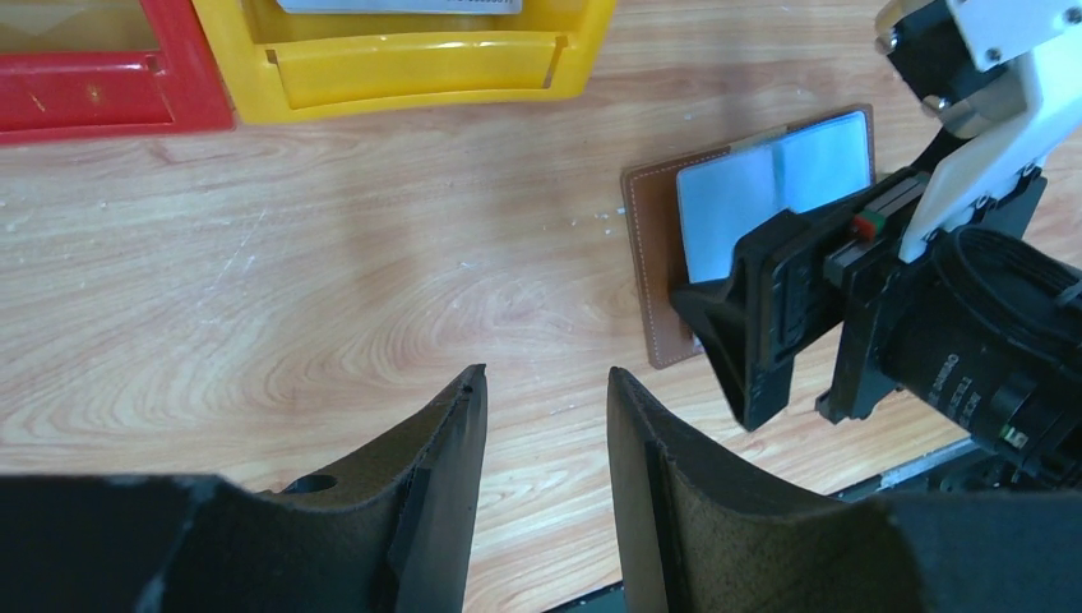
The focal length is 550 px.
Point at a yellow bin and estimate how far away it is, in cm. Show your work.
Position in the image: (313, 67)
Endpoints: (217, 61), (592, 61)
Apparent size = 592 - 217 = 375 px
Physical size ~ 11.8 cm
Depth = focal length * physical size / apparent size = 550 * 11.8 / 375 = 17.3 cm
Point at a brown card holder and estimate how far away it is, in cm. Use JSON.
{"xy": [651, 204], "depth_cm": 26.4}
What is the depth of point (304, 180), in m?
0.210
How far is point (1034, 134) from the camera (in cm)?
13.8
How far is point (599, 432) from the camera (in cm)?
28.8
